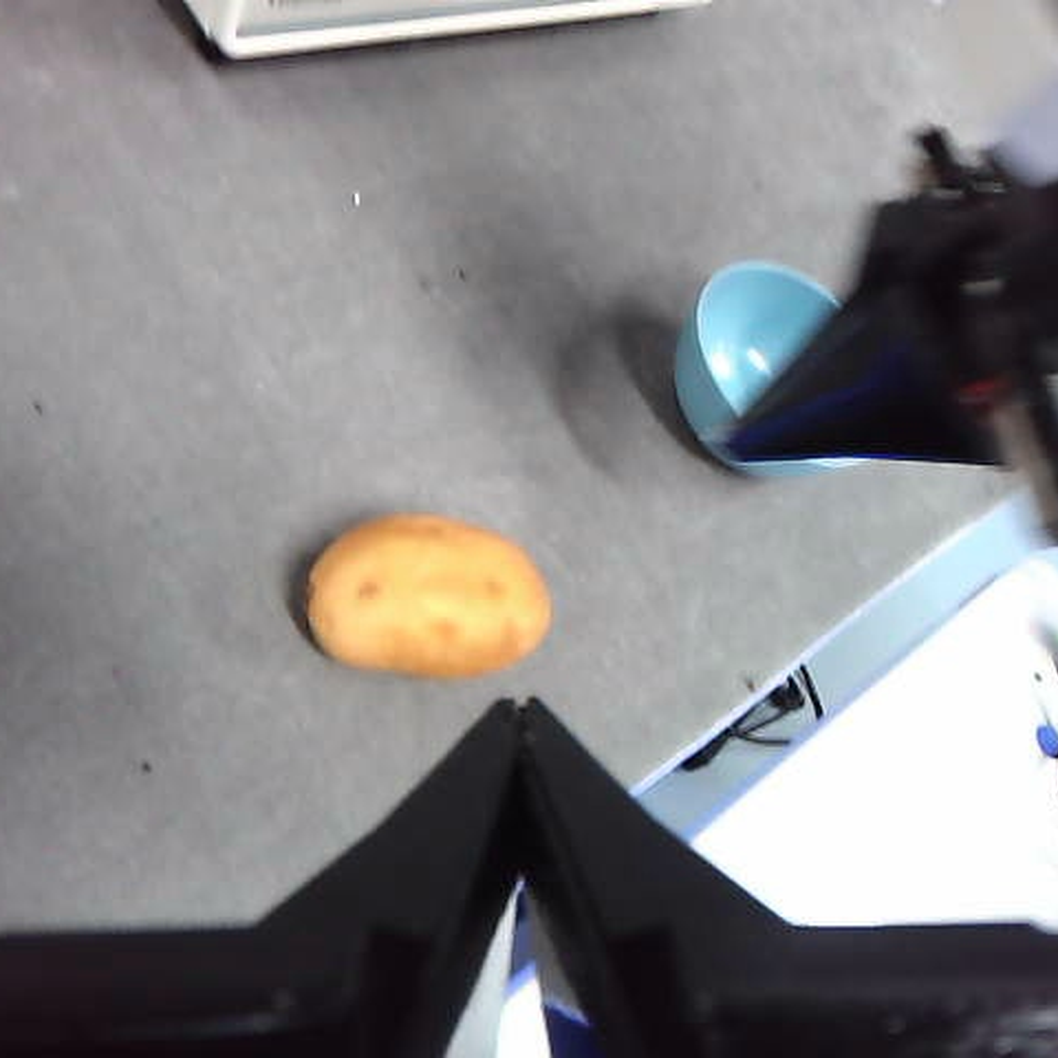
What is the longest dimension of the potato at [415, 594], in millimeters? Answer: Somewhere around 98 millimeters.
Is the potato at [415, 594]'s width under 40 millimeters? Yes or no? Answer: No
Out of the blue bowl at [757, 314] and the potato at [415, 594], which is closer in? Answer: Looks like the potato.
